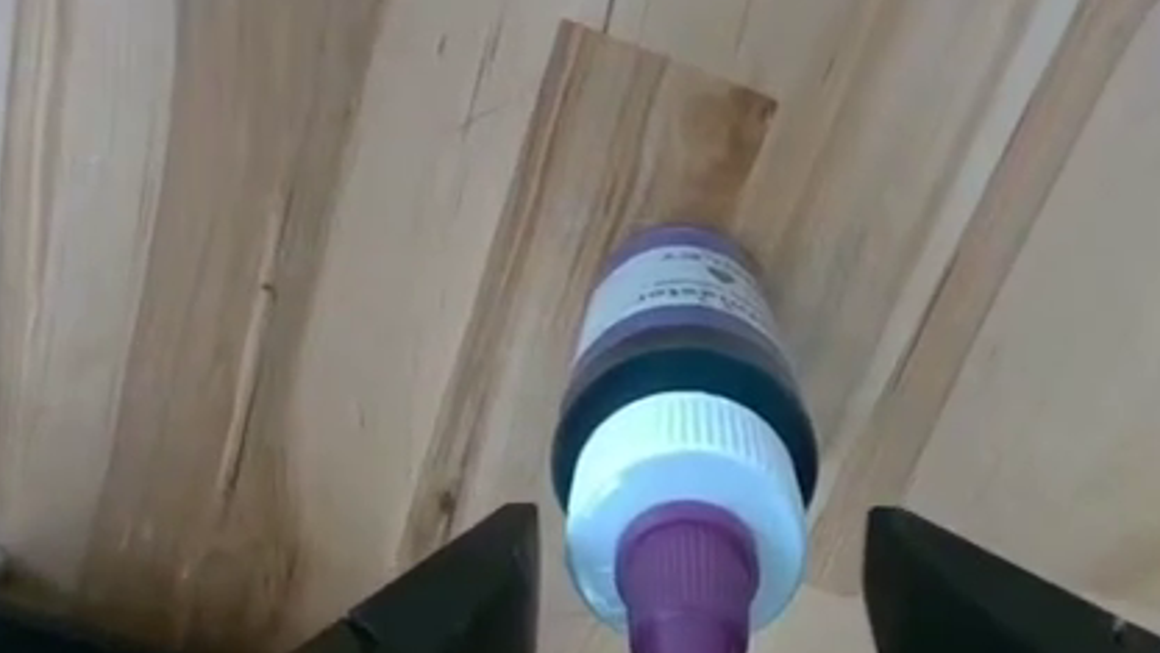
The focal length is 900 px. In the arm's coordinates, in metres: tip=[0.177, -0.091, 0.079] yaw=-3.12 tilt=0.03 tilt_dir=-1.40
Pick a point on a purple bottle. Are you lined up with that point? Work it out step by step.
Purple bottle: at (680, 418)
Spot straight below the gripper: (719, 555)
Offset right in the picture: about -0.005 m
Offset up in the picture: about 0.019 m
Picture right, in the arm's axes = (cos(yaw), sin(yaw)) = (cos(-3.12), sin(-3.12)) = (-1.000, -0.022)
Picture up, in the arm's axes = (-sin(yaw), cos(yaw)) = (0.022, -1.000)
Move = offset right * picture right + offset up * picture up = -0.005 * (-1.000, -0.022) + 0.019 * (0.022, -1.000) = (0.005, -0.019) m
Target = tip + move = (0.177, -0.091) + (0.005, -0.019) = (0.182, -0.110) m
Length of the move = sqrt(0.005^2 + (-0.019)^2) = 0.01965 m
Lined up (within 0.02 m)? 0.01965 < 0.02, so yes
